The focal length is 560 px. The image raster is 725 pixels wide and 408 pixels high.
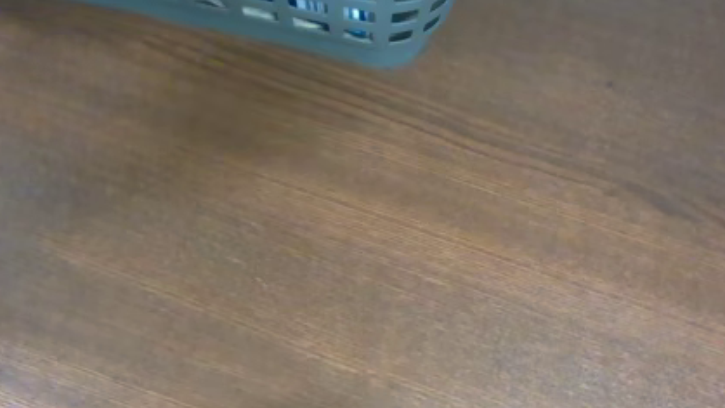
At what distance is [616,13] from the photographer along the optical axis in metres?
0.468

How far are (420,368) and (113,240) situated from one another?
0.228m

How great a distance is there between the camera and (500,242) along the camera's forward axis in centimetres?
39.4

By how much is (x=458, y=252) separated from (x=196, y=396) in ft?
0.650

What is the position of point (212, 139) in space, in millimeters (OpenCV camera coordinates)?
(-111, -47, 417)

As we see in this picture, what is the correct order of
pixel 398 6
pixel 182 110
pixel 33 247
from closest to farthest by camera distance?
pixel 398 6
pixel 33 247
pixel 182 110

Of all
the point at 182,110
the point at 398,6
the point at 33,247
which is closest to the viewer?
the point at 398,6

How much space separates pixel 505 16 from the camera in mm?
464

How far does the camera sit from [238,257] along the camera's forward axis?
38.6 centimetres

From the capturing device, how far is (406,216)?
40.0 cm

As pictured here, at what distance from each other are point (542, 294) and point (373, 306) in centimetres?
11.5

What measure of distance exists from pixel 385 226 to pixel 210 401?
0.538ft

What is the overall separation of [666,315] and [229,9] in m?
0.374

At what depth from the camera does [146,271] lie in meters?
0.381

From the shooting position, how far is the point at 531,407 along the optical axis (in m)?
0.355

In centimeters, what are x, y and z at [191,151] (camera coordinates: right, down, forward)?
(-12.5, -3.8, 41.3)

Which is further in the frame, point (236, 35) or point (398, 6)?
point (236, 35)

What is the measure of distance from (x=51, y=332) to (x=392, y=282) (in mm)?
229

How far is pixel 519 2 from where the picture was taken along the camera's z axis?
1.539 ft

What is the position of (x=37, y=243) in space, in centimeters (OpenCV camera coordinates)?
(-22.6, 2.8, 38.6)

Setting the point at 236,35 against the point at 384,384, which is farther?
the point at 236,35

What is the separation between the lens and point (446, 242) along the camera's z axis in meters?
0.394

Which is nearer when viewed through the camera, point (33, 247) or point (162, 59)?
point (33, 247)
